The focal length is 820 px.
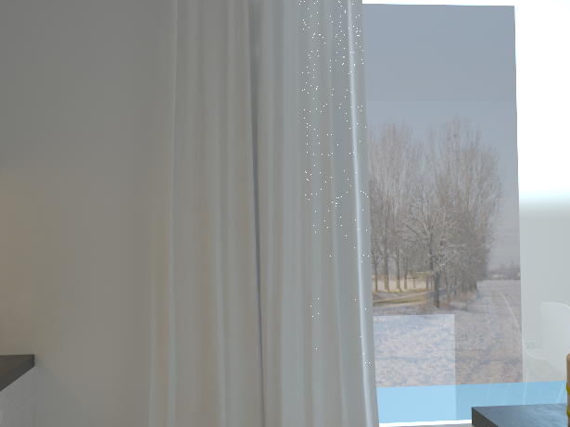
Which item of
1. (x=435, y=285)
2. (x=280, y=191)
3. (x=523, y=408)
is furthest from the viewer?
(x=435, y=285)

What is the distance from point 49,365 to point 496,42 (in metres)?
1.98

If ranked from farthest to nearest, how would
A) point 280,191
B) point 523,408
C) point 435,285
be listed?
point 435,285, point 280,191, point 523,408

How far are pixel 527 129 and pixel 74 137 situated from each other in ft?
5.39

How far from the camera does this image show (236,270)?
279cm

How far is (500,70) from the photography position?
304cm

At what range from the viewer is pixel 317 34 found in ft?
9.25

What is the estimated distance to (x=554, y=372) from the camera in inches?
119

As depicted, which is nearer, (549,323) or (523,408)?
(523,408)

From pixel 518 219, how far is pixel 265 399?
115cm

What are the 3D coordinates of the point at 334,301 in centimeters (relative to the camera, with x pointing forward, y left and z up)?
(278, -17, -30)

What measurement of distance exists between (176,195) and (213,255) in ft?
0.79

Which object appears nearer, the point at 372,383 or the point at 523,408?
the point at 523,408

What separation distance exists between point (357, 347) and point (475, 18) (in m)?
1.30

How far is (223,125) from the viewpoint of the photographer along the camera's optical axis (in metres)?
2.80

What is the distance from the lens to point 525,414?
5.86ft

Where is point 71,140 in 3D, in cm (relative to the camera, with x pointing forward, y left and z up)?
(283, 73, 25)

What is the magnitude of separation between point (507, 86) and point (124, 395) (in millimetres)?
1776

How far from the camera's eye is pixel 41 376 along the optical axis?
2.81 meters

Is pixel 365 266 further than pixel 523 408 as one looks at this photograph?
Yes

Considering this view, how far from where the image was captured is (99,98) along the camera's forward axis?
283 cm

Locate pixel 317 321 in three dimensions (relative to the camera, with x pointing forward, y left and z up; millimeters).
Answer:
(2769, -110, -366)

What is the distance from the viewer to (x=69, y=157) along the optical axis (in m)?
2.82
